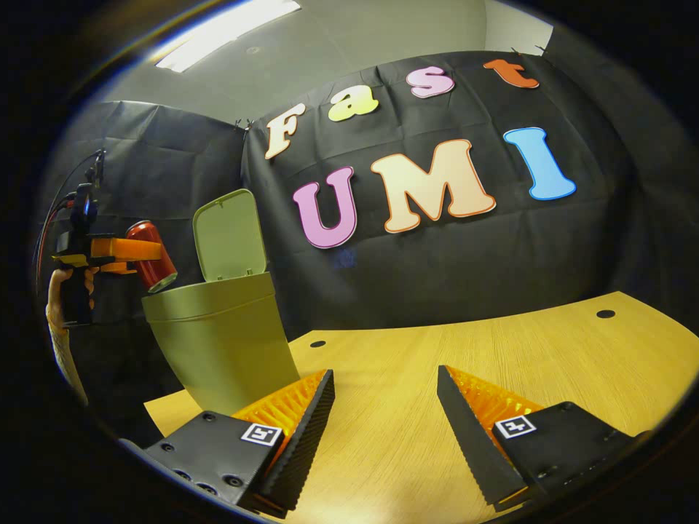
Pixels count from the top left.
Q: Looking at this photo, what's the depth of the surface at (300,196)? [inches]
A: It's 38.0 inches away.
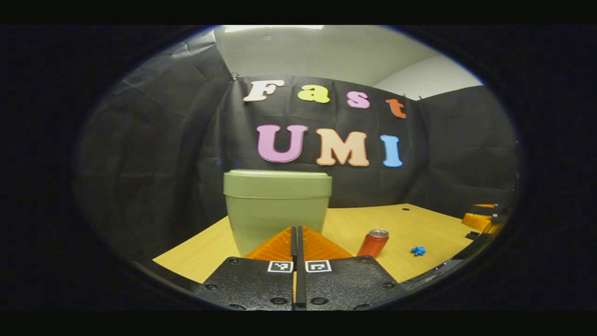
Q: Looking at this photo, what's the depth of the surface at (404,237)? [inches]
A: It's 15.5 inches away.
